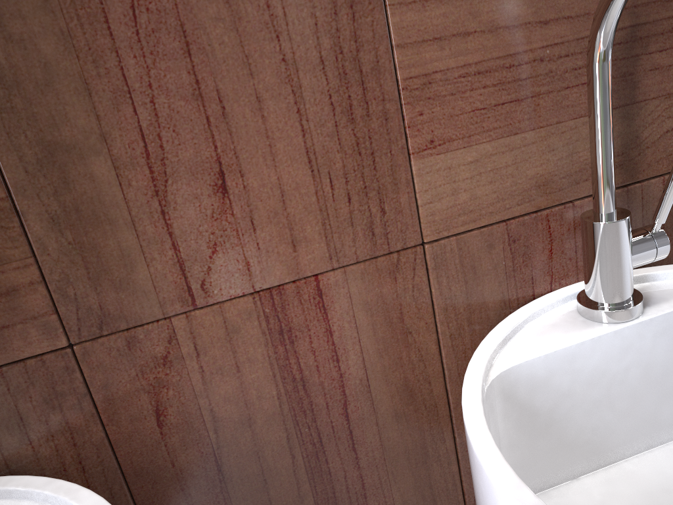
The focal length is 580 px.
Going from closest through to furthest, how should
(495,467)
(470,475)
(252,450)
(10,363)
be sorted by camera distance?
(495,467), (10,363), (252,450), (470,475)

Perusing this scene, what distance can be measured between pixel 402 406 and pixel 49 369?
323mm

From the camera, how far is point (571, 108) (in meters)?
0.54

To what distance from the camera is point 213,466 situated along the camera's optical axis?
1.79 feet

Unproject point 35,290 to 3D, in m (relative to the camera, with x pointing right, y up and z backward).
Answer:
(-0.24, -0.03, -0.46)

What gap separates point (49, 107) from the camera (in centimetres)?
43

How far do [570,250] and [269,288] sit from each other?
30 cm

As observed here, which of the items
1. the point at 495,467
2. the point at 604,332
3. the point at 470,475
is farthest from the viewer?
the point at 470,475

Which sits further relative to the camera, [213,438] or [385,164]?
[213,438]

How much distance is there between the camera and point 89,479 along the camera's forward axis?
0.52 meters

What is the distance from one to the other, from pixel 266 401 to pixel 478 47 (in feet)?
1.20

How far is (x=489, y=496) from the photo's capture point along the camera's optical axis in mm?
385

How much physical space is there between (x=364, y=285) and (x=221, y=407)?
0.17 metres

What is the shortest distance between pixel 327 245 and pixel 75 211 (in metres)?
0.20

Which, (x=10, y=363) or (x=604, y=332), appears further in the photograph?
(x=604, y=332)

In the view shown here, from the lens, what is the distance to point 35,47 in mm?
414

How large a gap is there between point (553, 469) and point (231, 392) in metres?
0.31

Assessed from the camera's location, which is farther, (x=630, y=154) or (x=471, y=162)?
(x=630, y=154)

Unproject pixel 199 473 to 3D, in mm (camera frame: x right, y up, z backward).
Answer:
(-128, -206, -544)

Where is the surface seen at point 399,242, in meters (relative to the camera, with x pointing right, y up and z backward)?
(0.06, 0.01, -0.53)

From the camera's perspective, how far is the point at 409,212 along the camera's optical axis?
52 centimetres

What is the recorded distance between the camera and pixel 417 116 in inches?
19.7

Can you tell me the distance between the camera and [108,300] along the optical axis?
477 mm
